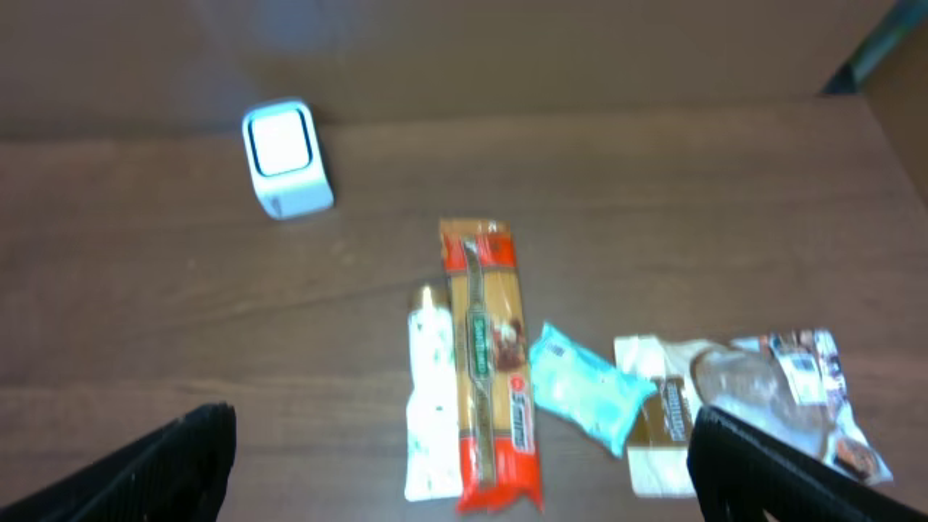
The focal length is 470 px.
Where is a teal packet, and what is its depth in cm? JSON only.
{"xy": [590, 393], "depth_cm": 47.9}
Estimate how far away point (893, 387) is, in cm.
48.7
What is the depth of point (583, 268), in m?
0.572
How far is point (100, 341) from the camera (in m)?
0.570
